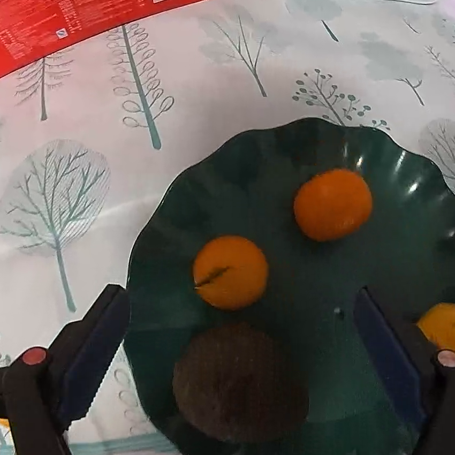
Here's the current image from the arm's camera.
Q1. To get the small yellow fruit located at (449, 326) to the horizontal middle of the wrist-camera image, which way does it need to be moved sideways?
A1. Left

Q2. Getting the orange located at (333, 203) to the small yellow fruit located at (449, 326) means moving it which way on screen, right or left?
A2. Right

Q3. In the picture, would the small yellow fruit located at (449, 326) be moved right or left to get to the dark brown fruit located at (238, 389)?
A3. Left

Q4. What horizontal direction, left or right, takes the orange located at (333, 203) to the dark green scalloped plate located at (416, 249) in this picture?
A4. Right

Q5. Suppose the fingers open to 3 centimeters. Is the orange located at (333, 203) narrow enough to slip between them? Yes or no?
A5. No

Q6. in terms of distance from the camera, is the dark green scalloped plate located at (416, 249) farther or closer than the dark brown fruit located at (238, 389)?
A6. Farther

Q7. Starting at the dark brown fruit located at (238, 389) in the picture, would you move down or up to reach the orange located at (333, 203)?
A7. Up

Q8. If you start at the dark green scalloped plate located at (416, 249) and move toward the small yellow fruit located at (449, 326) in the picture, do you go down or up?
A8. Down

